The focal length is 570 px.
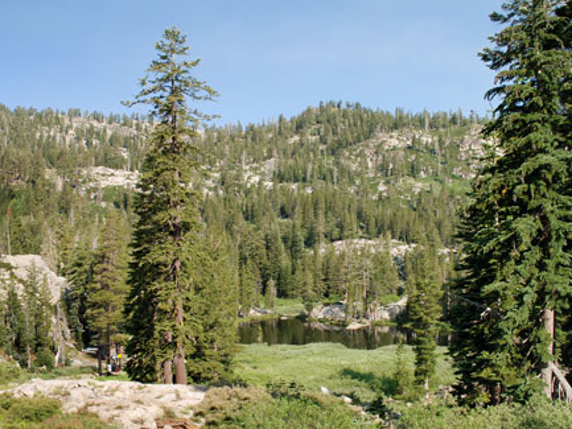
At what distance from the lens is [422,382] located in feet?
154

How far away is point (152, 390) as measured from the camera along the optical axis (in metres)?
19.1

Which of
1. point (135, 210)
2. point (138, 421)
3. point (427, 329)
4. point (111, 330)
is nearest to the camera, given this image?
point (138, 421)

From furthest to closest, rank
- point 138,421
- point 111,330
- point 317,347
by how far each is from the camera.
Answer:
point 317,347 → point 111,330 → point 138,421

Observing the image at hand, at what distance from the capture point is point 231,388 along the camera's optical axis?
19.0 m

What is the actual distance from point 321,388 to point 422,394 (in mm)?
6972

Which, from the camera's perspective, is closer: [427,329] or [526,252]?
[526,252]

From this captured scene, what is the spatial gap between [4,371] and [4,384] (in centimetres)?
533

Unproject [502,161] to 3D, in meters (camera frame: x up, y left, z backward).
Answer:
(1.72, -6.77, -20.35)

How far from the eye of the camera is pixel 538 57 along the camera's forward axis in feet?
63.0

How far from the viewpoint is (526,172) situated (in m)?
19.4

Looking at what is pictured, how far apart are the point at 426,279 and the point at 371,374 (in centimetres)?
1805

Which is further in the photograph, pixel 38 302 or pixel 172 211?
pixel 38 302

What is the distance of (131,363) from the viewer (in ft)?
84.4

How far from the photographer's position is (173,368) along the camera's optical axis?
927 inches

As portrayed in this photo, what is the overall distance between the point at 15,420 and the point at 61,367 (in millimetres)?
40300

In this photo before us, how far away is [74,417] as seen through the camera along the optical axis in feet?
54.3

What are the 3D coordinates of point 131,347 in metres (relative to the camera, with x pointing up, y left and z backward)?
(-6.37, 7.44, -26.19)

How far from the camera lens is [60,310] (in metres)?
63.2

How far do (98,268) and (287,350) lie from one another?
27073 millimetres

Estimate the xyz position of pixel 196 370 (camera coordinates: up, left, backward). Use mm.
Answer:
(-8329, 4943, -30011)

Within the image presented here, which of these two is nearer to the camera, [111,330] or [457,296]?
[457,296]

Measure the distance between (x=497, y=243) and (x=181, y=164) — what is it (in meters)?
11.5
